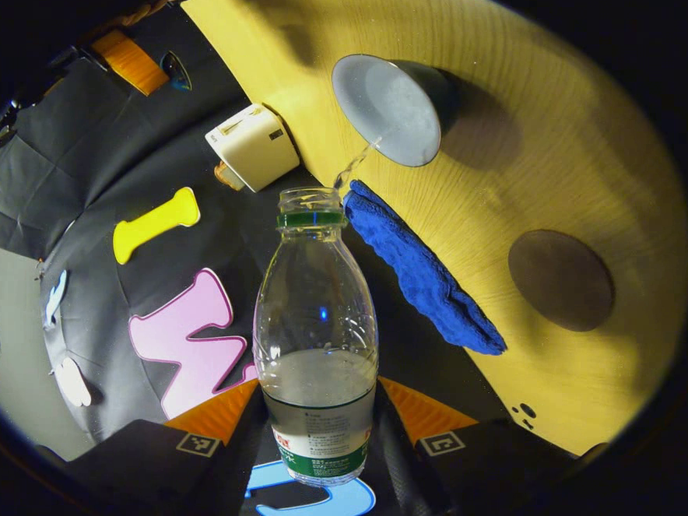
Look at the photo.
depth of point (448, 364): 15.8 inches
point (524, 307)–point (394, 329) distance: 11.4 inches
camera range to point (164, 373): 14.2 inches
straight-line distance point (130, 138) to point (454, 354): 39.4 inches
spatial distance point (222, 153) to point (164, 373): 20.4 inches
